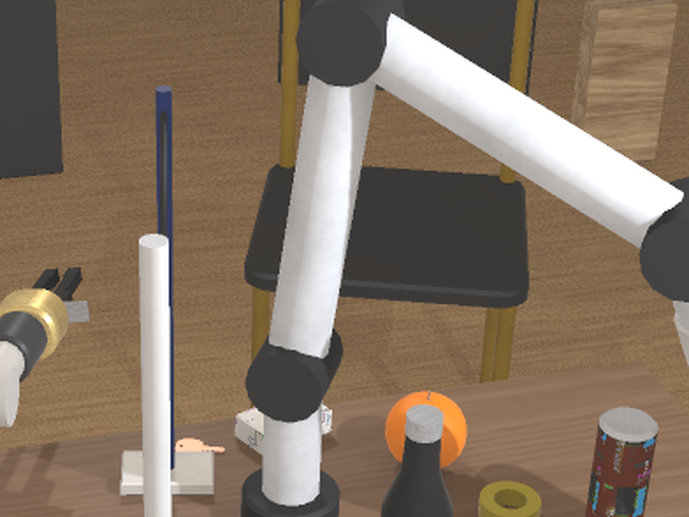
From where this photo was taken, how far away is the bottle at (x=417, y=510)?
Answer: approximately 1.37 m
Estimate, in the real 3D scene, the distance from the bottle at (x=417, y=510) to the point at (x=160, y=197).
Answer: approximately 0.35 m
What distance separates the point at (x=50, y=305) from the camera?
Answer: approximately 1.62 m
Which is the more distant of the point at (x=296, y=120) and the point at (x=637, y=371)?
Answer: the point at (x=296, y=120)
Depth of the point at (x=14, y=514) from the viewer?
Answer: approximately 1.58 m
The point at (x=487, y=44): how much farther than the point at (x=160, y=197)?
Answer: approximately 1.34 m
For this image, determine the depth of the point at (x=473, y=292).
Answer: approximately 2.56 m
